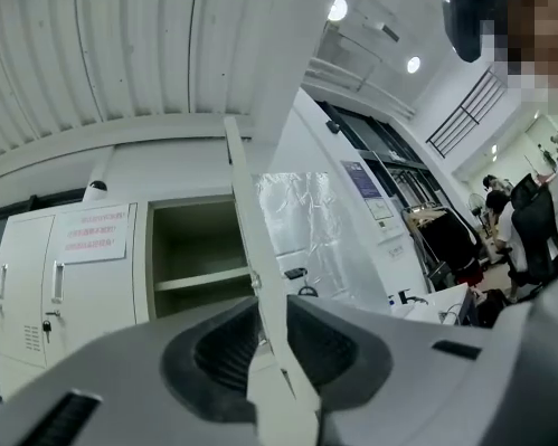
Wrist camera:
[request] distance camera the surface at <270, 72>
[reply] The surface at <270, 72> appears at a camera distance of 85.5 cm.
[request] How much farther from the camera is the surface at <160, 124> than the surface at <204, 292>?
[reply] Relative to the camera, the surface at <160, 124> is deeper than the surface at <204, 292> by 33.1 cm.
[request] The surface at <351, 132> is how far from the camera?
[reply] The camera's distance to the surface at <351, 132> comes out to 280.5 cm.
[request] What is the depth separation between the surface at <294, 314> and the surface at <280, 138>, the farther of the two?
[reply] Subtracting the depth of the surface at <294, 314> from that of the surface at <280, 138> gives 125.7 cm.
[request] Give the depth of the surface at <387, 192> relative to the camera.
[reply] The depth of the surface at <387, 192> is 239.1 cm.
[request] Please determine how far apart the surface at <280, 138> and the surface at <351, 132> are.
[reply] The estimated distance from the surface at <351, 132> to the surface at <280, 138> is 221.2 cm.
